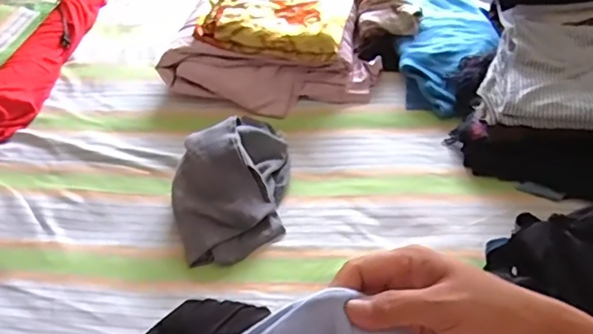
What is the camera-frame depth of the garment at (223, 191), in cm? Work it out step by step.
Edge pixels: (230, 117), (230, 265)
Real size parallel to the image plane ~ 29.7 cm
Size in pixels = 265 - 117 = 148 px
Focal length ~ 530 px
Depth = focal length * real size / size in pixels = 530 * 29.7 / 148 = 106.4 cm
